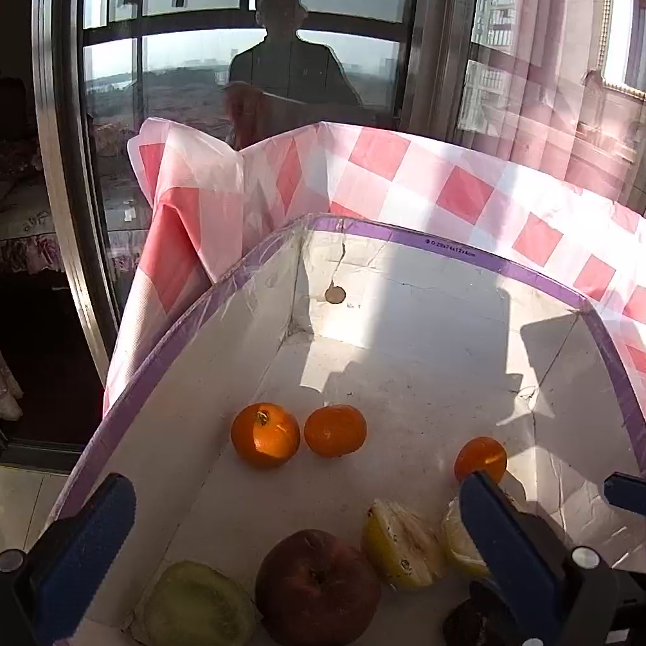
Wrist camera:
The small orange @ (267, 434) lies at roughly 10 inches from the camera.
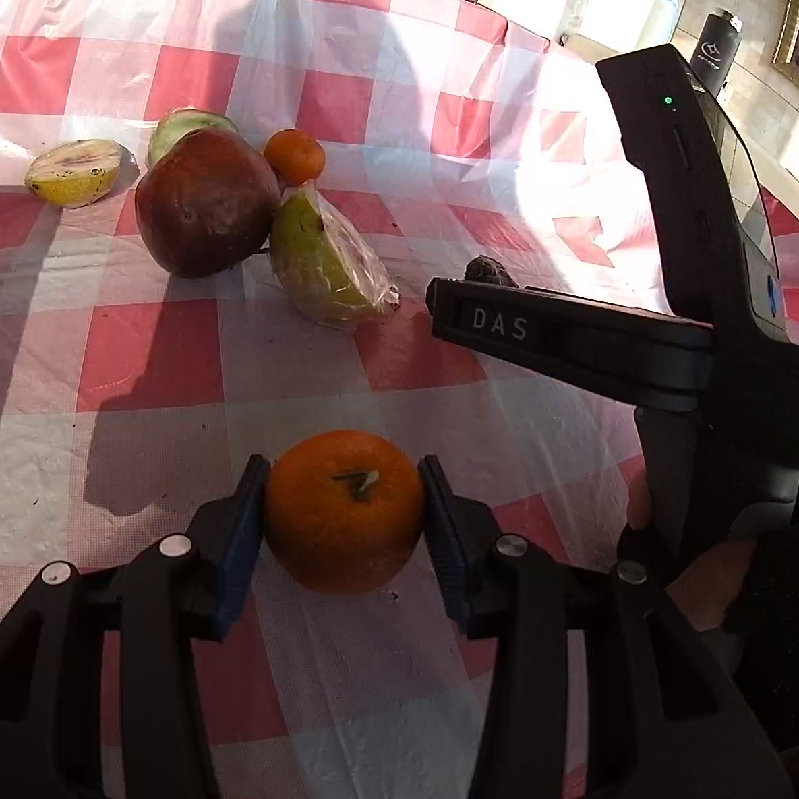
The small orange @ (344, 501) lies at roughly 4 inches from the camera.
